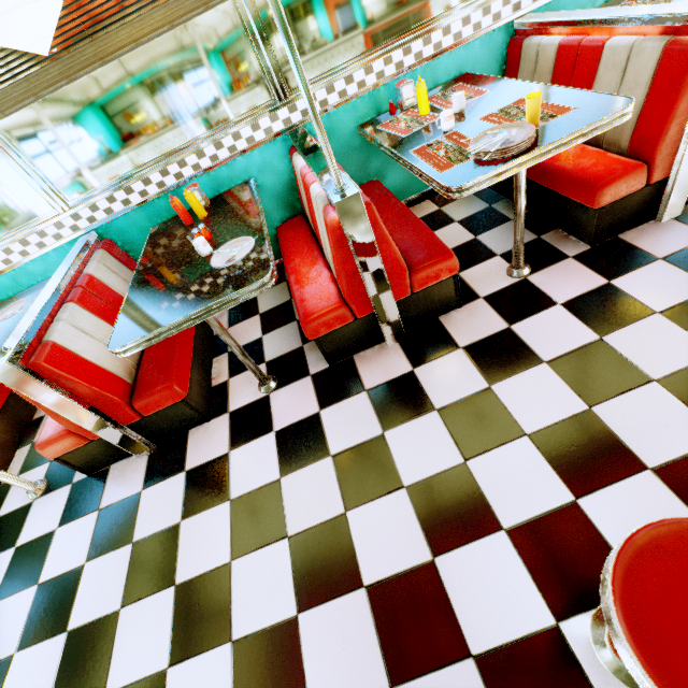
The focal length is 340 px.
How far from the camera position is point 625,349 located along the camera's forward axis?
6.03ft

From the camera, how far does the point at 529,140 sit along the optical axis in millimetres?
1711

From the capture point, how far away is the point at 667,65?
1829 millimetres

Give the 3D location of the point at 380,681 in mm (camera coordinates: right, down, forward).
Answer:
(139, 1297, 1324)

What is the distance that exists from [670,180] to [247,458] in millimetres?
3176

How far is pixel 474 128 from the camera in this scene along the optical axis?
211 centimetres

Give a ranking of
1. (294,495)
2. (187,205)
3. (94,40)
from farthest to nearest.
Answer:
(187,205) → (94,40) → (294,495)

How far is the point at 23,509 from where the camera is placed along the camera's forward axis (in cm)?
261

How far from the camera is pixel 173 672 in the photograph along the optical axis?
5.17 feet

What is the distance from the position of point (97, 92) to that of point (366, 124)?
6.54 ft

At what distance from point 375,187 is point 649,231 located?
2.03m

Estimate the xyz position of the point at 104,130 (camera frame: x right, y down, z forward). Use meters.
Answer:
(-1.80, -1.61, 2.59)

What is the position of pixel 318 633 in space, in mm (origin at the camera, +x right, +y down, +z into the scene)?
(-109, 1251, 1485)

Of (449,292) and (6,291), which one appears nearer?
(449,292)

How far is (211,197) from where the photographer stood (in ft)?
9.96

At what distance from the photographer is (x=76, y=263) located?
259 centimetres

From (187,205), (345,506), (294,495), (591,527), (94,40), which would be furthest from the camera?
(187,205)

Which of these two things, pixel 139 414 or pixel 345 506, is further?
pixel 139 414

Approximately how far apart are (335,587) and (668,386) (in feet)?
6.03

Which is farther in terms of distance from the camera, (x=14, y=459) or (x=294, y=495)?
(x=14, y=459)

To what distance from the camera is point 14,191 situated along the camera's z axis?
2.69 metres

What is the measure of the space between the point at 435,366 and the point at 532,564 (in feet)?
3.63

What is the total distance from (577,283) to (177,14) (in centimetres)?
314
